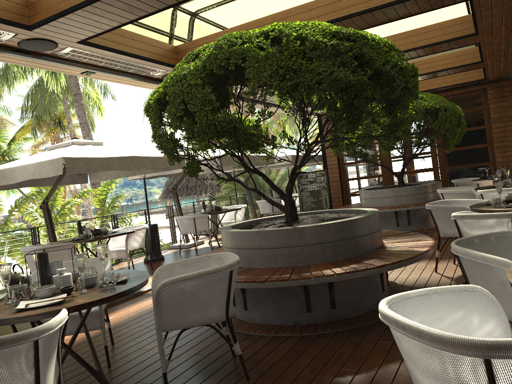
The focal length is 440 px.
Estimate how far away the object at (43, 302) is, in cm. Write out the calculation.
Opposite edges: (16, 306), (66, 298)
Physical span ≈ 27.3 cm
Apparent span = sqrt((66 - 16)^2 + (306 - 298)^2) = 51 px
Depth = focal length * physical span / apparent span = 440 * 27.3 / 51 = 235.5 cm
